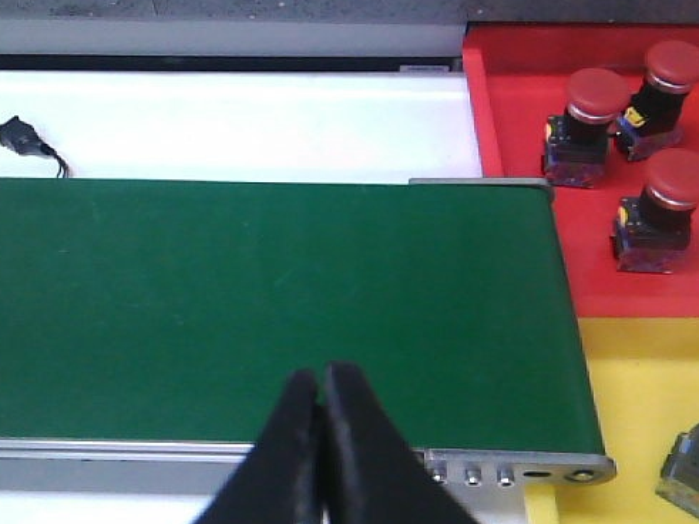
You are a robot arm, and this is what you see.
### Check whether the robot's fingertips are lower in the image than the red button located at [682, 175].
Yes.

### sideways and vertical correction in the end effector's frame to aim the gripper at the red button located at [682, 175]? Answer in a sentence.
Aligning the claw with the red button located at [682, 175] in the gripper's own frame takes 191 mm to the right and 35 mm down.

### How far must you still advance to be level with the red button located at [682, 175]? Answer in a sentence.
The fingertips would draw level with the red button located at [682, 175] after a forward move of 268 mm.

